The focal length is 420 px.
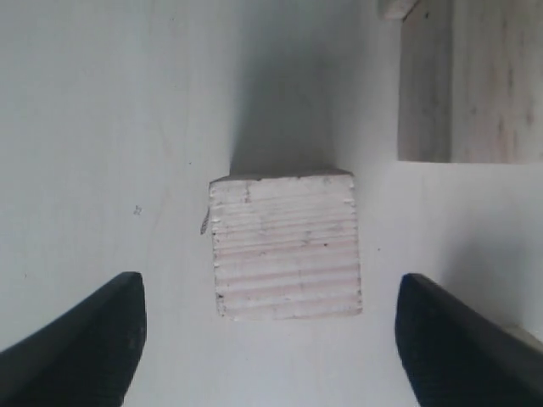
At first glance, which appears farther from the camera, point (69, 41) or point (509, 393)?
point (69, 41)

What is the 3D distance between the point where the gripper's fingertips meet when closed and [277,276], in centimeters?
2.1

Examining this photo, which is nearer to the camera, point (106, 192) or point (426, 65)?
point (426, 65)

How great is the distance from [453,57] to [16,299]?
21.3 centimetres

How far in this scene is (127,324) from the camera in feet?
0.308

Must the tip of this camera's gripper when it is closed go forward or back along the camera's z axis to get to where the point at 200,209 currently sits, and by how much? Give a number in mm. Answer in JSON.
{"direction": "forward", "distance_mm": 72}

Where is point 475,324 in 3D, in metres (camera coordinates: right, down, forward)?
(0.043, 0.029, 0.089)

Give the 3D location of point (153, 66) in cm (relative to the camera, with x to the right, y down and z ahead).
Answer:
(-5.2, -5.4, 18.9)

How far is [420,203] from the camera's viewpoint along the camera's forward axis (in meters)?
0.186

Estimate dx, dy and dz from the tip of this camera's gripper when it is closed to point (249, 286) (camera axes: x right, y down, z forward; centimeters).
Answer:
(-0.6, 0.2, 2.1)

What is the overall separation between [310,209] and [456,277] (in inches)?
3.56

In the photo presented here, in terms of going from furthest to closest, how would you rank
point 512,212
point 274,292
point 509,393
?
point 512,212 → point 274,292 → point 509,393

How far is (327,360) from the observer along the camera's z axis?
0.194m

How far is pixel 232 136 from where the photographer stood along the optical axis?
189 millimetres

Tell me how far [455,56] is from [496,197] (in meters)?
0.085

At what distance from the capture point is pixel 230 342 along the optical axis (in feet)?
0.645

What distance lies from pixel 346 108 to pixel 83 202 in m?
0.128

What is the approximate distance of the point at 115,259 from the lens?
0.197 m

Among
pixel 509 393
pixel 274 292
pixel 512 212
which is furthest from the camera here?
pixel 512 212

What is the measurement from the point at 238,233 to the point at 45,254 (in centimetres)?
11.2

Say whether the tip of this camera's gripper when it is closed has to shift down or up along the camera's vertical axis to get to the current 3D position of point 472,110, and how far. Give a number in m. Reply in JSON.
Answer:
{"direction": "up", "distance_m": 0.055}

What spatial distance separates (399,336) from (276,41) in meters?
0.132

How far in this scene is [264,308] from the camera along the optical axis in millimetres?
142

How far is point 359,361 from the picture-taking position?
0.633 feet

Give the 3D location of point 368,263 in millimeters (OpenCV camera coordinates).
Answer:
(44, 34, 189)

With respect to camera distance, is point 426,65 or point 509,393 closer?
point 509,393

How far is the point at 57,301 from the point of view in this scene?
7.89 inches
